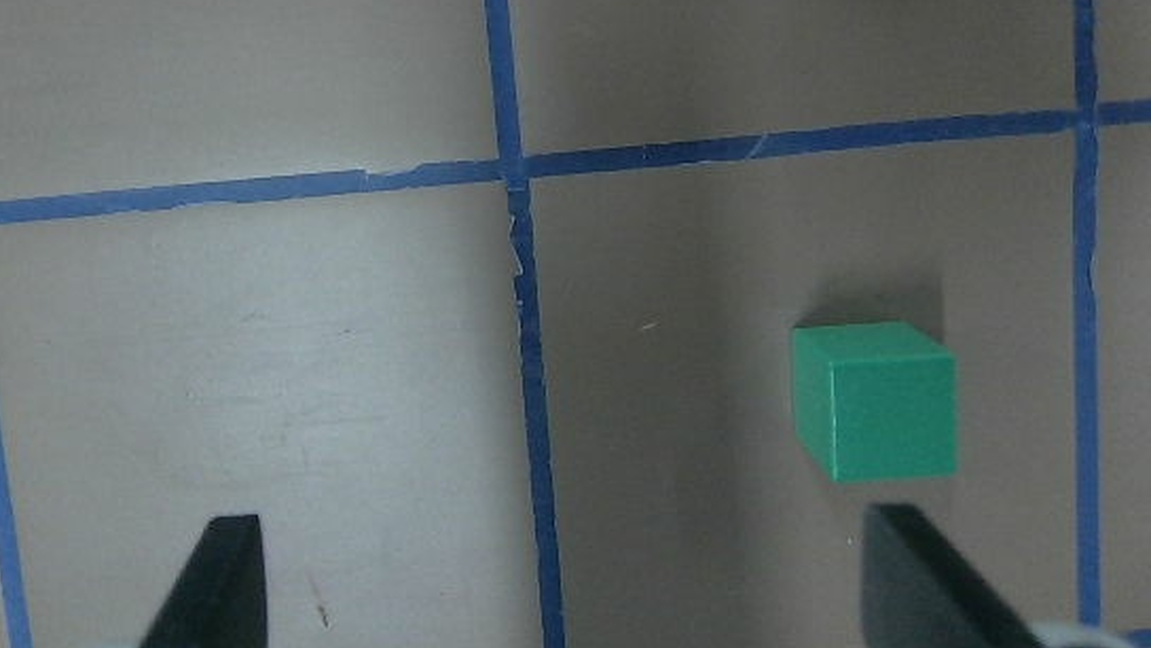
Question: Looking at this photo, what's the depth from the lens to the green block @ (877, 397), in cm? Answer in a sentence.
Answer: The distance from the camera to the green block @ (877, 397) is 37.3cm.

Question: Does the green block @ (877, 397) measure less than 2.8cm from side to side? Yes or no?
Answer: No.

